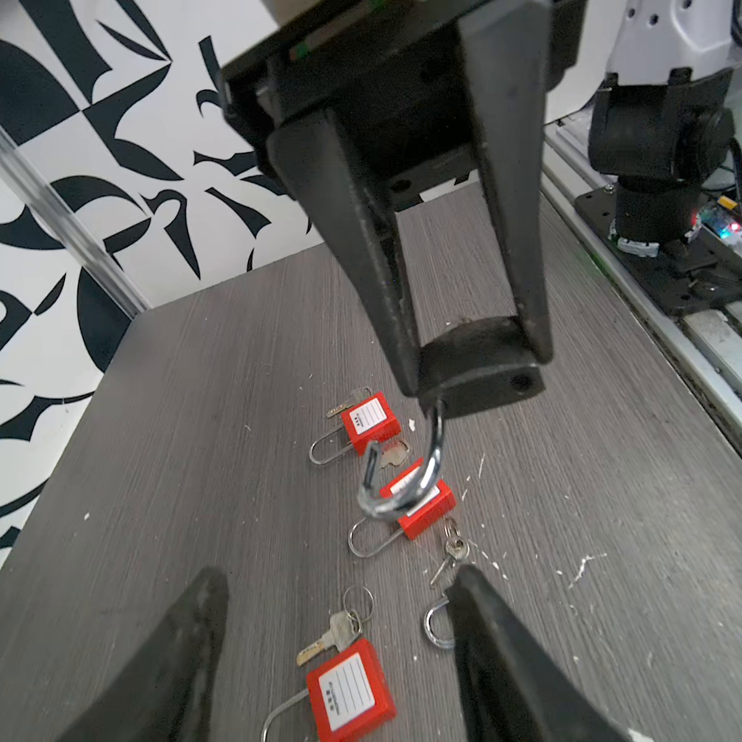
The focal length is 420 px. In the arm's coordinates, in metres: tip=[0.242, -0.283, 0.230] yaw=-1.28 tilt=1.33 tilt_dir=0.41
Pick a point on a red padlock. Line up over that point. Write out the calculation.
Red padlock: at (349, 694)
Spot straight below the gripper: (499, 739)
Gap right in the picture ≈ -0.079 m
Gap up in the picture ≈ 0.022 m
Picture right, in the arm's axes = (cos(yaw), sin(yaw)) = (cos(-1.28), sin(-1.28)) = (0.287, -0.958)
Picture up, in the arm's axes = (-sin(yaw), cos(yaw)) = (0.958, 0.287)
Move = gap right · picture right + gap up · picture up = -0.079 · (0.287, -0.958) + 0.022 · (0.958, 0.287) = (-0.002, 0.082) m
New position = tip + move = (0.242, -0.283) + (-0.002, 0.082) = (0.240, -0.201) m
Distance to move = √((-0.002)² + 0.082²) = 0.082 m
Lined up already (within 0.02 m)? 0.082 ≥ 0.02, so no
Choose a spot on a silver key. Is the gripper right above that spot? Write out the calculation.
Silver key: at (332, 632)
Spot straight below the gripper: (499, 739)
Gap right in the picture ≈ -0.098 m
Gap up in the picture ≈ 0.060 m
Picture right, in the arm's axes = (cos(yaw), sin(yaw)) = (cos(-1.28), sin(-1.28)) = (0.287, -0.958)
Picture up, in the arm's axes = (-sin(yaw), cos(yaw)) = (0.958, 0.287)
Move = gap right · picture right + gap up · picture up = -0.098 · (0.287, -0.958) + 0.060 · (0.958, 0.287) = (0.029, 0.111) m
New position = tip + move = (0.242, -0.283) + (0.029, 0.111) = (0.271, -0.172) m
Distance to move = √(0.029² + 0.111²) = 0.115 m
Lined up (within 0.02 m)? 0.115 ≥ 0.02, so no
